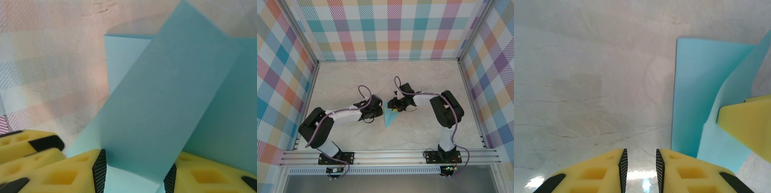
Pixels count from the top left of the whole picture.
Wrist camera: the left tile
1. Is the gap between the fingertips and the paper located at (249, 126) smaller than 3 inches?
yep
